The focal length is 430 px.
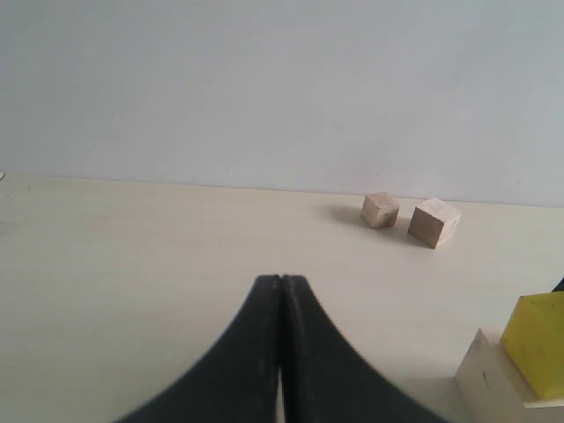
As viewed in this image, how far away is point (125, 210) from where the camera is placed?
649 millimetres

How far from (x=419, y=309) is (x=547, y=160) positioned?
39.1 cm

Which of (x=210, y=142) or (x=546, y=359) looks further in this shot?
(x=210, y=142)

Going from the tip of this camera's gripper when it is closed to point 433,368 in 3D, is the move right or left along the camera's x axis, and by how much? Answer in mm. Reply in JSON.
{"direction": "right", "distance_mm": 161}

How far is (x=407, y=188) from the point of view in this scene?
0.751m

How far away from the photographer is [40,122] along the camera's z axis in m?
0.651

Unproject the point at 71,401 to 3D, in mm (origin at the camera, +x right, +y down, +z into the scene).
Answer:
(-190, 191, 400)

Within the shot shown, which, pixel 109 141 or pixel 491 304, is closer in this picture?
pixel 491 304

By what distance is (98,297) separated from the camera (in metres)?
0.505

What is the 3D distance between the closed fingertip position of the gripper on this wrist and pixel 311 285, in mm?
445

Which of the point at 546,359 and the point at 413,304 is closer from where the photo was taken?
the point at 546,359

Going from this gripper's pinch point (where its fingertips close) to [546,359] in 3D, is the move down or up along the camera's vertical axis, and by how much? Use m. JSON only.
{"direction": "down", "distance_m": 0.100}

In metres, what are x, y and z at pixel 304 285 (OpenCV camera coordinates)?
(0.006, 0.023, 0.108)

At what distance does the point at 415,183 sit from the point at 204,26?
424 millimetres

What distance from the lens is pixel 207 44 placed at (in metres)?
0.597

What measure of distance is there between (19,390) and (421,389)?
387mm

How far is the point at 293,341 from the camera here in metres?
0.085

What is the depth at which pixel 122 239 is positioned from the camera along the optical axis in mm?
593

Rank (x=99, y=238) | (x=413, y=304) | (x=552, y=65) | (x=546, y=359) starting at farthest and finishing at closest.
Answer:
(x=552, y=65)
(x=99, y=238)
(x=413, y=304)
(x=546, y=359)

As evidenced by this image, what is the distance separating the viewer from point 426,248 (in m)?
0.645

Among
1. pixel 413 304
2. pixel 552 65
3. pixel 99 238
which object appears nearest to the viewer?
pixel 413 304

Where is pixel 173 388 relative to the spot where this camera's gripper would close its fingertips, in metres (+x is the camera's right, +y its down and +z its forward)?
(-0.018, -0.002, -0.053)

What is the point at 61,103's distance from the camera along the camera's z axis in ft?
2.087

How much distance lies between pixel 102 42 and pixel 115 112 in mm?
101

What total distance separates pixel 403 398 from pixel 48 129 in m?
0.709

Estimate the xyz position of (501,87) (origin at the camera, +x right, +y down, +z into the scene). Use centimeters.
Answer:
(33.0, -15.5, 65.3)

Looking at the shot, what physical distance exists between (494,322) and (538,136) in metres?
0.337
